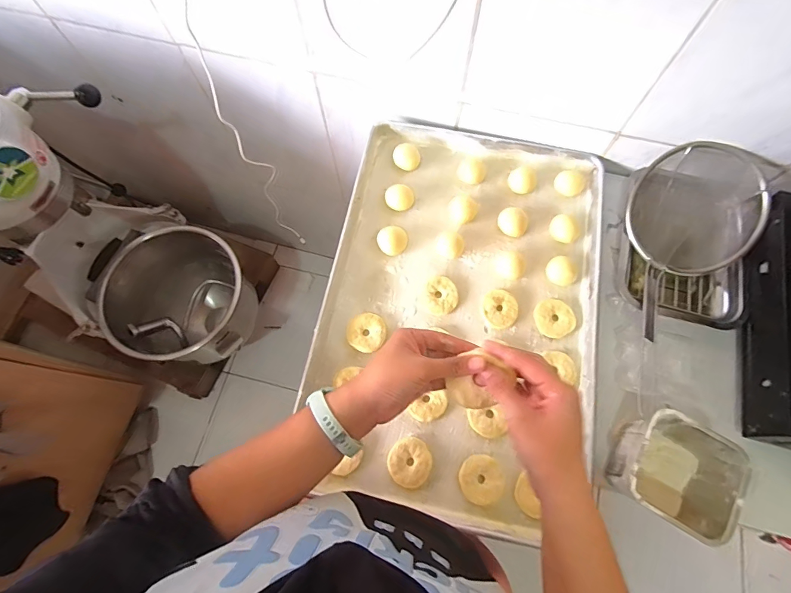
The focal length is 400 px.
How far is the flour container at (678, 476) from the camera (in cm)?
51.0
